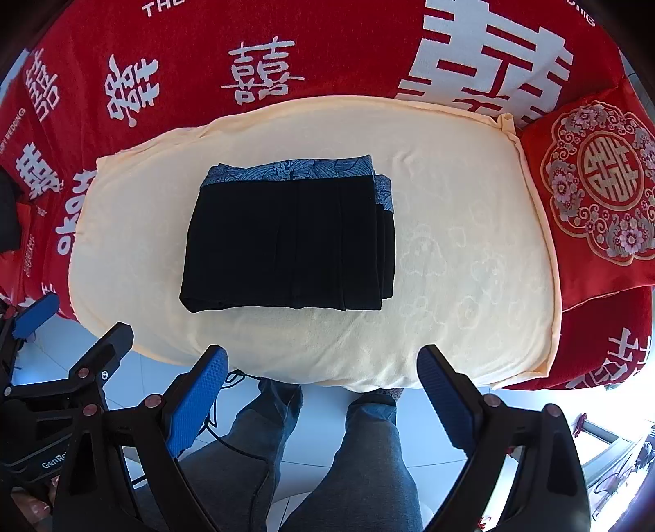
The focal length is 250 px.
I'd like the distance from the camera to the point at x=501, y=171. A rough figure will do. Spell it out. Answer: thirty-six centimetres
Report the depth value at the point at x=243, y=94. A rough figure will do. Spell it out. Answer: thirty-nine centimetres
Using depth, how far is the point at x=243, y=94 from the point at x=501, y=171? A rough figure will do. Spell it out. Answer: fifty-four centimetres
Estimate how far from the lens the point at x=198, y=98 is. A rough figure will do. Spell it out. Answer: thirty-nine centimetres
